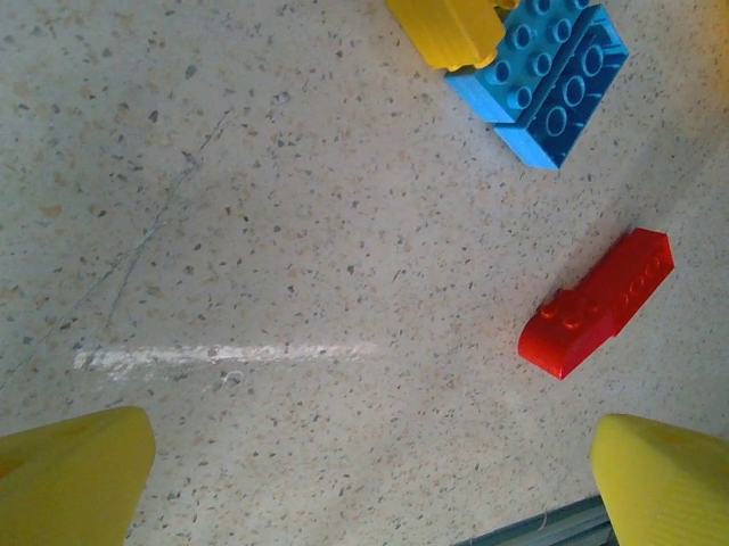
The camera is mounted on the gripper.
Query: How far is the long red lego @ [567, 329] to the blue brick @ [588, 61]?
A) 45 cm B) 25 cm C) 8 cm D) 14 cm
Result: D
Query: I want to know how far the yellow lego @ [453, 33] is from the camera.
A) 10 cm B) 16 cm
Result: B
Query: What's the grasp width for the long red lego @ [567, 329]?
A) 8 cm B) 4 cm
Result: B
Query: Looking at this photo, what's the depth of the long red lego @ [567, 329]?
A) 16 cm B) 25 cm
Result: B
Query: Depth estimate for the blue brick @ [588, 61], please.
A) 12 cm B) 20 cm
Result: B
